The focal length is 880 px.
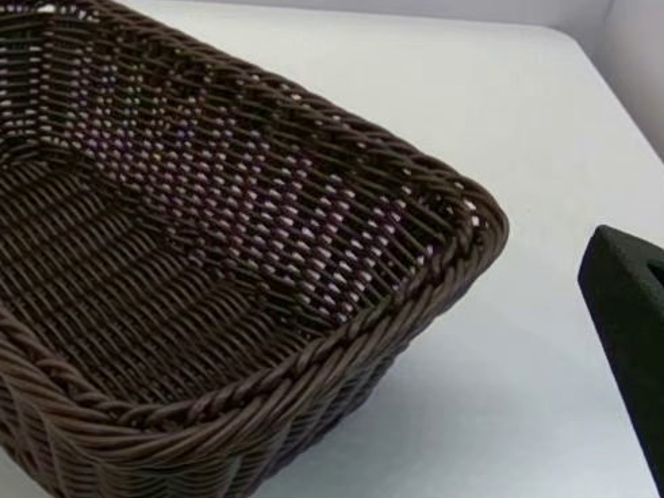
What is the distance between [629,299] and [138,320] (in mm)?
269

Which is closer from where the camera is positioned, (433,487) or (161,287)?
(433,487)

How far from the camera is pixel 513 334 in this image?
404 millimetres

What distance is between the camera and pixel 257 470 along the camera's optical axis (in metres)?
0.273

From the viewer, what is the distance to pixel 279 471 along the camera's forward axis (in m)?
0.312

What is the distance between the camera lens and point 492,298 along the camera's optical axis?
42.4cm

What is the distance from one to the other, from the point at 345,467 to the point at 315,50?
1.253 ft

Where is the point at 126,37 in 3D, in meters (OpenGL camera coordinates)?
(-0.100, 0.103, -0.417)

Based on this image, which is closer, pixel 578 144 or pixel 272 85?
pixel 272 85

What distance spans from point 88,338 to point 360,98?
0.959 ft

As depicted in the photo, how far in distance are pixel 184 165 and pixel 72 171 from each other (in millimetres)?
78

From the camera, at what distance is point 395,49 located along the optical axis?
65.3 cm

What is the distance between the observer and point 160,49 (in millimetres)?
405

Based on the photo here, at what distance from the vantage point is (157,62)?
407 mm

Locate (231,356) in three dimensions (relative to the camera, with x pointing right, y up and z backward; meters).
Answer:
(-0.041, -0.043, -0.351)

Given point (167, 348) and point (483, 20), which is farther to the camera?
point (483, 20)

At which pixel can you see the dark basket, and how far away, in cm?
(123, 252), 39.6 cm

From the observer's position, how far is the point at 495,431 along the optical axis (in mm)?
353
